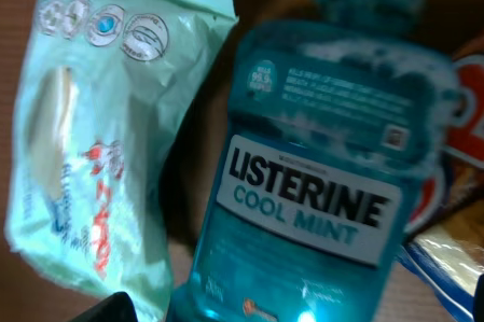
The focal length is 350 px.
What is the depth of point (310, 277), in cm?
10.5
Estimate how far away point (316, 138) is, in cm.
9.8
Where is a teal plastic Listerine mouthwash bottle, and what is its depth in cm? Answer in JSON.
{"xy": [343, 97], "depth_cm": 9.4}
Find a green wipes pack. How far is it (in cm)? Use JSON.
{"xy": [122, 51], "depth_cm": 10.7}
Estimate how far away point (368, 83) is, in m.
0.093
